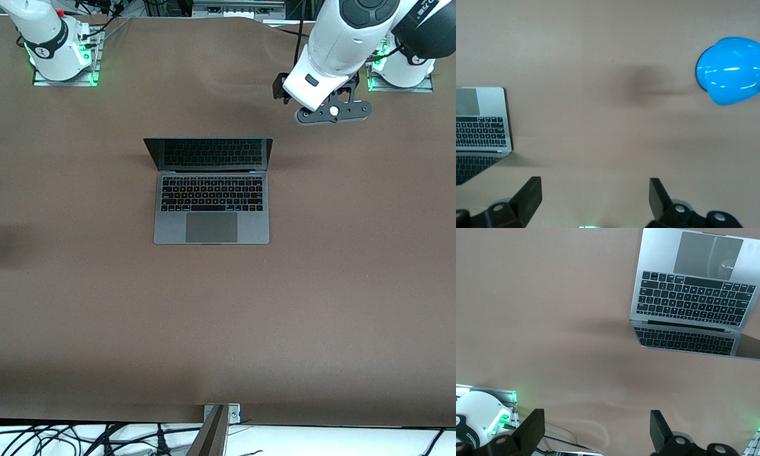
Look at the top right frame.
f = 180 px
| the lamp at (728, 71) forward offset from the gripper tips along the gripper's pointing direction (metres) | 0.138 |
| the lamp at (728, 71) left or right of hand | right |
